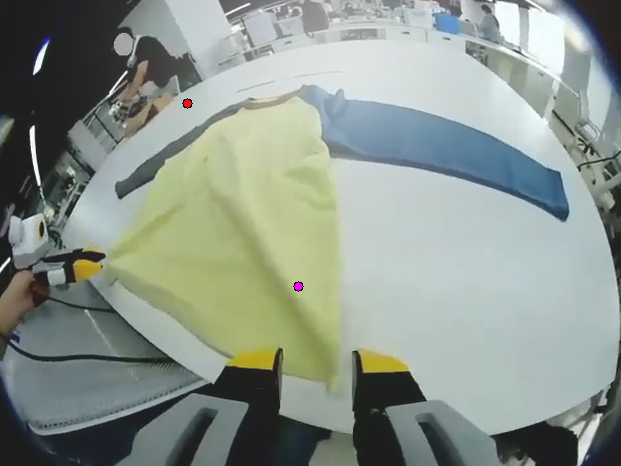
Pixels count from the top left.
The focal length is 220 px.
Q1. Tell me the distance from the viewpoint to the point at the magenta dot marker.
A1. 14.0 cm.

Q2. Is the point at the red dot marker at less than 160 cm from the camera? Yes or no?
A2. Yes.

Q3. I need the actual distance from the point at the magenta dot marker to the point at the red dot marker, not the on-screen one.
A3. 93.5 cm.

